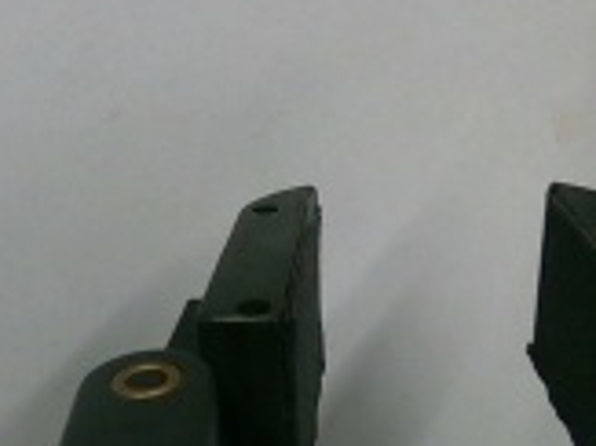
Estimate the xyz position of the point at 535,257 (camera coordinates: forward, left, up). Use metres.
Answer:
(0.145, -0.045, -0.006)

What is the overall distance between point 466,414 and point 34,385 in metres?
0.067

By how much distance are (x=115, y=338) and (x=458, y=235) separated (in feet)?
0.206

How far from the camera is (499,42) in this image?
0.561ft

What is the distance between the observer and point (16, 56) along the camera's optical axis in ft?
0.485

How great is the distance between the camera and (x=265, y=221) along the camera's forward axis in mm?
100

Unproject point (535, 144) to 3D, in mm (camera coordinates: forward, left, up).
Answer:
(159, -48, 16)

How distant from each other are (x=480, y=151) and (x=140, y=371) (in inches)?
3.81

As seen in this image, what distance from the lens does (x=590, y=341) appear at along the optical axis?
0.281 ft

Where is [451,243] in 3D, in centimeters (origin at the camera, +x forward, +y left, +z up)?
(14.3, -2.8, -0.4)

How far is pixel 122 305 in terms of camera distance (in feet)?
0.419

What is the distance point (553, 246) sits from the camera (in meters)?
0.097

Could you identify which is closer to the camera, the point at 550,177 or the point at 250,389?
the point at 250,389

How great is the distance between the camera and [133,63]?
0.151 m

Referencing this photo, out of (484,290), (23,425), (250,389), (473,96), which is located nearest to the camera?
(250,389)

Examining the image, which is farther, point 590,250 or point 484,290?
point 484,290

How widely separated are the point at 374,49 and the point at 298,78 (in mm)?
19

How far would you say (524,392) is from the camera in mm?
131

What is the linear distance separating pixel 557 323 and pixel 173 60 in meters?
0.090

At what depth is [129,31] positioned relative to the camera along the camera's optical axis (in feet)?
0.508

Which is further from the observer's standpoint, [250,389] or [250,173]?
[250,173]

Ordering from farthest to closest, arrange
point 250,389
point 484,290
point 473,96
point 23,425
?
1. point 473,96
2. point 484,290
3. point 23,425
4. point 250,389
